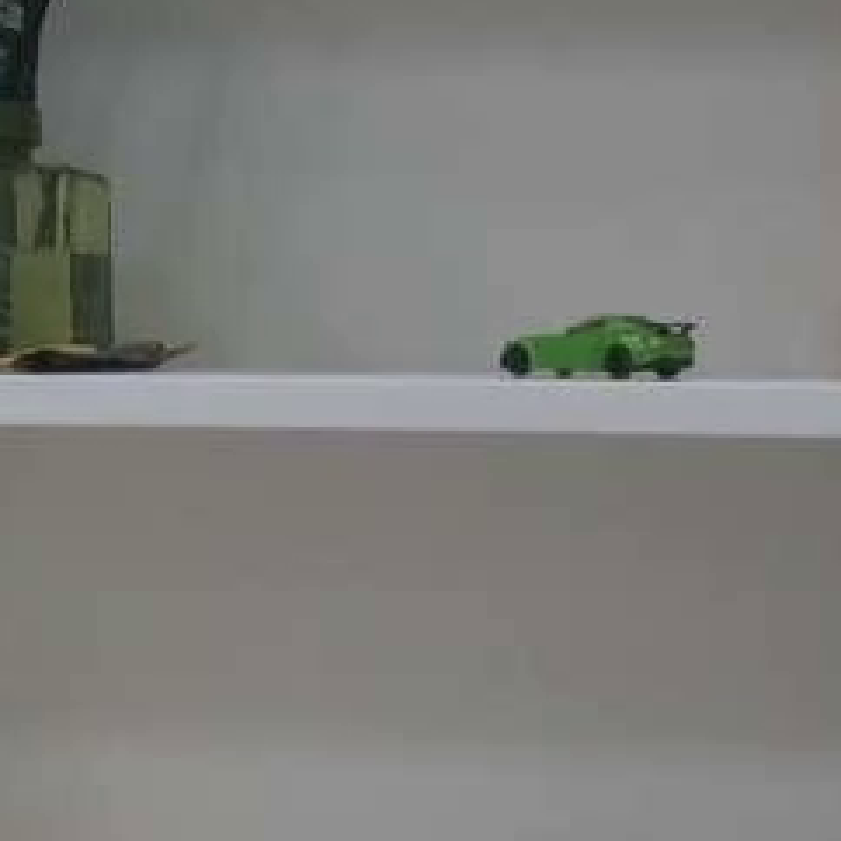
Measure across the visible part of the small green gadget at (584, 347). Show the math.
Real size ~ 8.1 cm
Opposite edges: (502, 347), (696, 347)
Apparent size = 696 - 502 = 194 px
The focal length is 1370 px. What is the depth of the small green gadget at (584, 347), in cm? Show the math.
Depth = focal length * real size / apparent size = 1370 * 8.1 / 194 = 57.2 cm
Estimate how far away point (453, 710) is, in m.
0.757
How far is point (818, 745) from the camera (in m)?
0.744
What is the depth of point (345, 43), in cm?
69.6
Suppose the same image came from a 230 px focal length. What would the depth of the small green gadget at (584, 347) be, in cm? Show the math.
Depth = focal length * real size / apparent size = 230 * 8.1 / 194 = 9.6 cm
